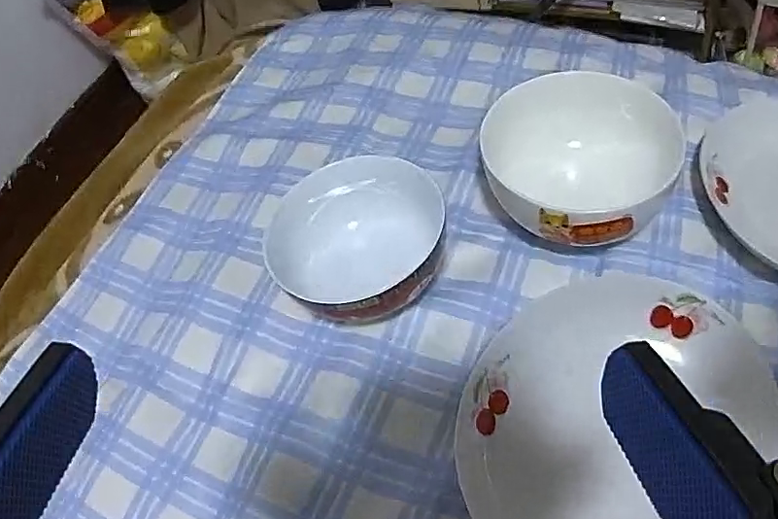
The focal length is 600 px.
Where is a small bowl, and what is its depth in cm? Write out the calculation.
Position in the image: (355, 241)
Opposite edges: (264, 238), (443, 238)
Size in pixels = 443 - 264 = 179 px
True size ≈ 10.9 cm
Distance from the camera = focal length × true size / size in pixels = 600 × 10.9 / 179 = 36.5 cm
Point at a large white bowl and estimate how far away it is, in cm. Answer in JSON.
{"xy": [582, 154], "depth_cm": 40.4}
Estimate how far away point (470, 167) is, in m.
0.432
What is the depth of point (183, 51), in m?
1.158
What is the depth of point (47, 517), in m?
0.295
